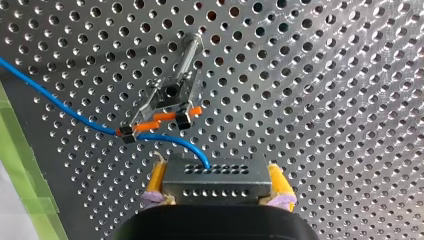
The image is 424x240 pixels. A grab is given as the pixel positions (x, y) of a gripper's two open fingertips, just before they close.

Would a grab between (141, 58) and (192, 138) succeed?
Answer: Yes

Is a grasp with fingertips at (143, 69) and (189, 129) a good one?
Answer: Yes

